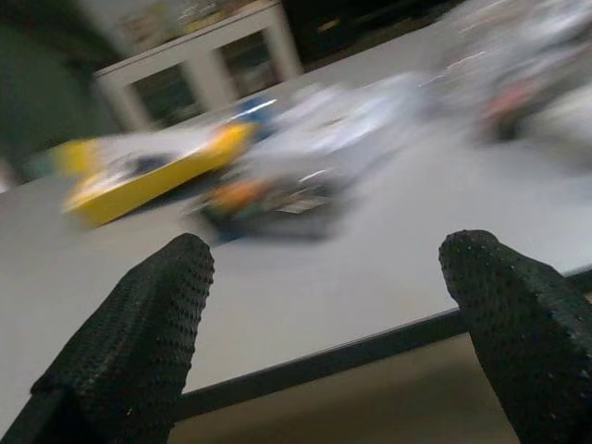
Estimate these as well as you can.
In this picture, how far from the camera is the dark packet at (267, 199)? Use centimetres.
24.4 cm

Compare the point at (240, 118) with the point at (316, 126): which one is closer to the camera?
The point at (316, 126)

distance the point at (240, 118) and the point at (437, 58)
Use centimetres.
22.6 cm

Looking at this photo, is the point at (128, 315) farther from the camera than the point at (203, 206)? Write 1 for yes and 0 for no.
0

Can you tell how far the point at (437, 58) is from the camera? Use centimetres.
32.4 cm

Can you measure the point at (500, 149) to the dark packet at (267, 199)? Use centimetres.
15.9 cm

